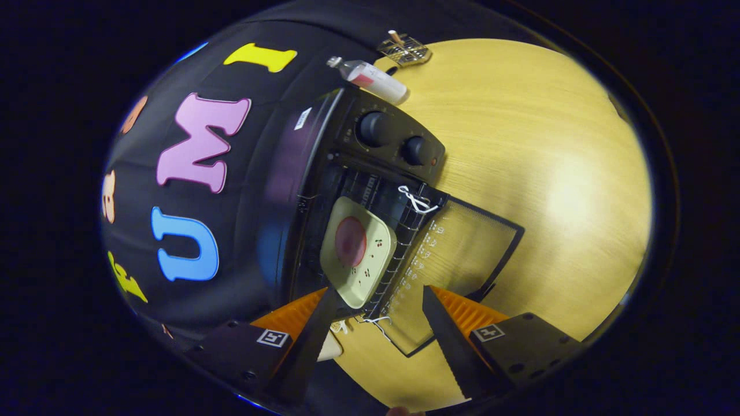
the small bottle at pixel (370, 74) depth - 10 inches
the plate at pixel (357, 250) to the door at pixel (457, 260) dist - 5 inches
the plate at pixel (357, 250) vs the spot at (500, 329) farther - the plate at pixel (357, 250)
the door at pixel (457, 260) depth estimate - 9 inches
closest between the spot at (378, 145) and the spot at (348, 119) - the spot at (348, 119)
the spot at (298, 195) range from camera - 6 inches
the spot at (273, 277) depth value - 7 inches
